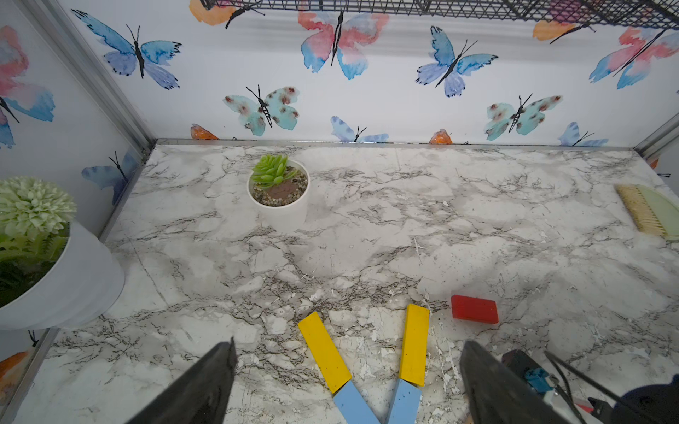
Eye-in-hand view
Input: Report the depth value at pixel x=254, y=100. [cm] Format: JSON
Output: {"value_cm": 47.7}
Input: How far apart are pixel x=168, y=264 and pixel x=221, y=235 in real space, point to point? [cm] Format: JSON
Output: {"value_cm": 8.4}
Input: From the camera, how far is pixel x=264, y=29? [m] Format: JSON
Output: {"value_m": 0.388}
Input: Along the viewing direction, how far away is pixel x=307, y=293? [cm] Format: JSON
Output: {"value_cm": 36.1}
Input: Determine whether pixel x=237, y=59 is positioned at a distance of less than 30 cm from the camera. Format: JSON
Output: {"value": false}
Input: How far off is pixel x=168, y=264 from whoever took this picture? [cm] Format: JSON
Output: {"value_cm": 37.1}
